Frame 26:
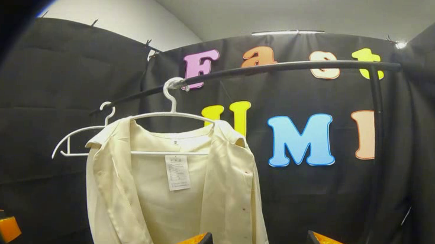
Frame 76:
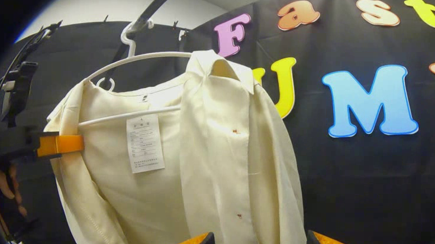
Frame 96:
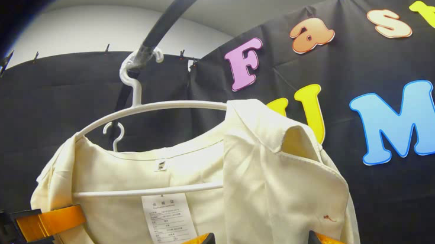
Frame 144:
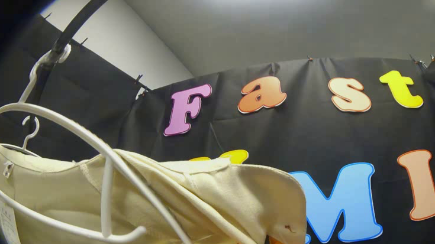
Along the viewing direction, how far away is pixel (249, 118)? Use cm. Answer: 79.2 centimetres
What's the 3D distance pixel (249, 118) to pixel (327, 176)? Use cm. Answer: 41.9 centimetres
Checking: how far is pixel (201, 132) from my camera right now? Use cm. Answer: 85.9 centimetres
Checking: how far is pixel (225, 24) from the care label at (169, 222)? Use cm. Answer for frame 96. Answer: 289.3 centimetres
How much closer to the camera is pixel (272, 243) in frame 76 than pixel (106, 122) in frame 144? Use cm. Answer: 89.3 centimetres
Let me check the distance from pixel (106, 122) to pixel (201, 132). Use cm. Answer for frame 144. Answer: 69.4 centimetres
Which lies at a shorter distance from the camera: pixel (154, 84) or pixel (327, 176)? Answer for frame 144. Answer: pixel (327, 176)
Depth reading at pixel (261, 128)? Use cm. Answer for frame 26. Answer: 98.9 centimetres
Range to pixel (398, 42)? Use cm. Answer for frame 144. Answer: 140.1 centimetres
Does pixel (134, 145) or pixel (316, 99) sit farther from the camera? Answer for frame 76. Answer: pixel (316, 99)
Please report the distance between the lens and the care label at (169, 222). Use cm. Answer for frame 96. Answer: 17.7 centimetres
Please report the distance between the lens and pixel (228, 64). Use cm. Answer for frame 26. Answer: 119.6 centimetres
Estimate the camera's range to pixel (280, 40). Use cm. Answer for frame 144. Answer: 214.4 centimetres
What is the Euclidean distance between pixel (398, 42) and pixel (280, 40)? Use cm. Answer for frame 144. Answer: 164.6 centimetres
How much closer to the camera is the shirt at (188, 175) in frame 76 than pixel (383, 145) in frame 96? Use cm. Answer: 21.0 centimetres
